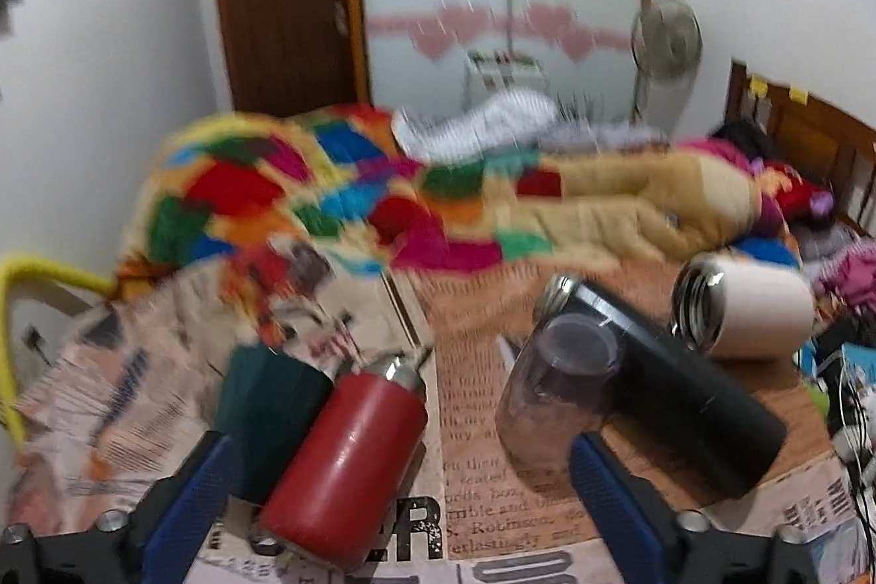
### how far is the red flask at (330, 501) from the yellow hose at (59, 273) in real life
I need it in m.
1.288

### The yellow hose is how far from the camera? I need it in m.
0.914

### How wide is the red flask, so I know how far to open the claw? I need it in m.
0.058

